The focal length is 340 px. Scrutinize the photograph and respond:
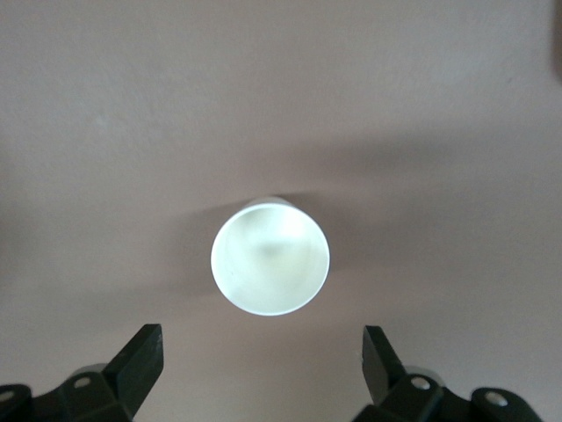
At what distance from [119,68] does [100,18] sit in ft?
0.120

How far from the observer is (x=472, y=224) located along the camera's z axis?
31.7cm

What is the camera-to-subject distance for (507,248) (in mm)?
325

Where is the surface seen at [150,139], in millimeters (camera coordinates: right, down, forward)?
(-109, -62, 277)

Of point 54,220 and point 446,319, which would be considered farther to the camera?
point 446,319

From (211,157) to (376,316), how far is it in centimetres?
21.6

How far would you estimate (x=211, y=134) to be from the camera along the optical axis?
0.919 ft

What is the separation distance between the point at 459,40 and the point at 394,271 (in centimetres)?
20.5

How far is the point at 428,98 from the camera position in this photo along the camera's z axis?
287mm

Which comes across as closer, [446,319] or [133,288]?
[133,288]

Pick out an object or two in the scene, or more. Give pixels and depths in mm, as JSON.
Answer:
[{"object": "cup", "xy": [271, 257], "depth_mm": 307}]

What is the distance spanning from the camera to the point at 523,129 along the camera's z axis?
0.983 ft

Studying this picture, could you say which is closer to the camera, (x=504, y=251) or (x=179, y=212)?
(x=179, y=212)

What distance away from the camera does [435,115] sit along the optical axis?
29.1 cm

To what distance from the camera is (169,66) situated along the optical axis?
0.871 ft

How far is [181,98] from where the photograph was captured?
10.70 inches

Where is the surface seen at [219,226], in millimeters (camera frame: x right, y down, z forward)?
(-56, 10, 298)

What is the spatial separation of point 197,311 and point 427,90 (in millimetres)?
281
